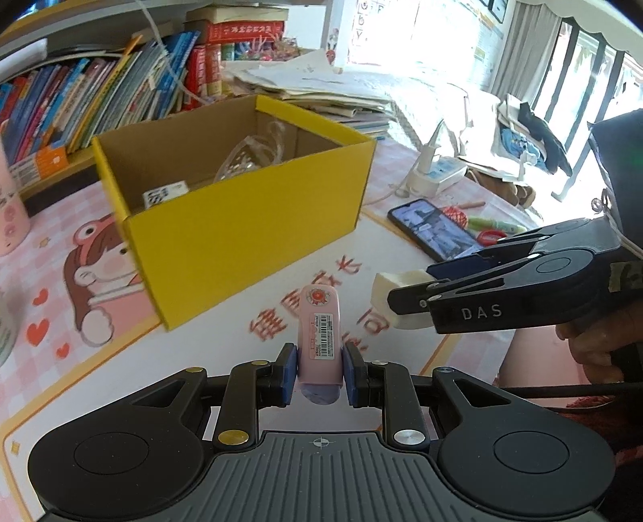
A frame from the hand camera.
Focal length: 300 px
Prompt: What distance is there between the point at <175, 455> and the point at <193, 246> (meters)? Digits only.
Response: 0.171

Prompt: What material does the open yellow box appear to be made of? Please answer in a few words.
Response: Cardboard or paperboard

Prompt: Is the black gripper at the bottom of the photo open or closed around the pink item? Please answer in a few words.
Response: Closed on the item

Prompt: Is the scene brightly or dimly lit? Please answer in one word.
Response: Brightly

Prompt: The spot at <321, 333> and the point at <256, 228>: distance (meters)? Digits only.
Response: 0.117

